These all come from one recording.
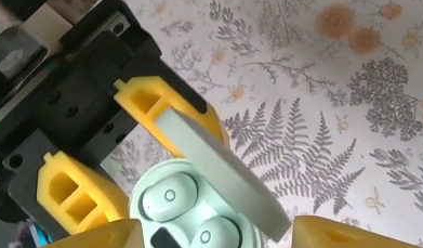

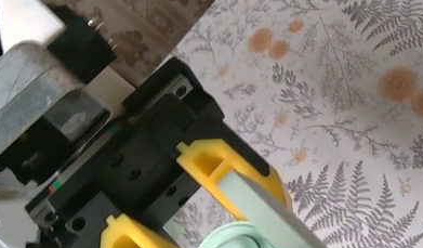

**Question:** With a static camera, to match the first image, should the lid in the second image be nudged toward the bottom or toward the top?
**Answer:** toward the top

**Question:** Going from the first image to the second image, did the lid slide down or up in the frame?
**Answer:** down

